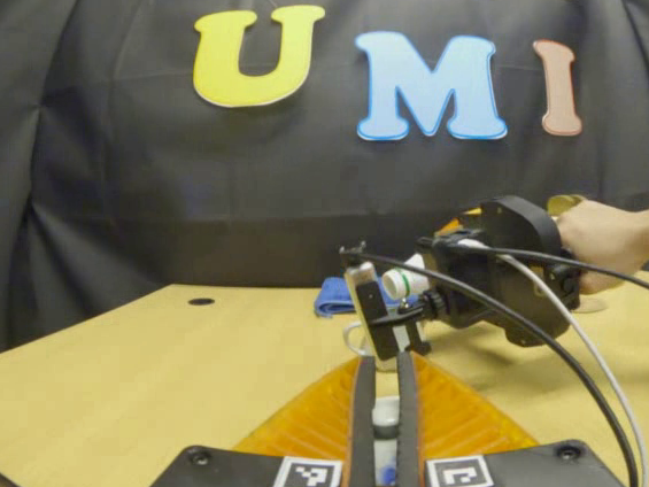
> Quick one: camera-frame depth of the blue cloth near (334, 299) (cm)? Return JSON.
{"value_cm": 68.6}
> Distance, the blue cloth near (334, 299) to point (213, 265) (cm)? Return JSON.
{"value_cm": 37.7}
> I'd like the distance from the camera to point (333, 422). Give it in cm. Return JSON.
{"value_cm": 8.7}
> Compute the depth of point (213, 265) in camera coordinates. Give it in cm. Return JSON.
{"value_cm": 90.7}
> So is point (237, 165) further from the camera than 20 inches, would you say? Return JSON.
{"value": true}
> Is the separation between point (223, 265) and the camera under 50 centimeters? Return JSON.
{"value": false}
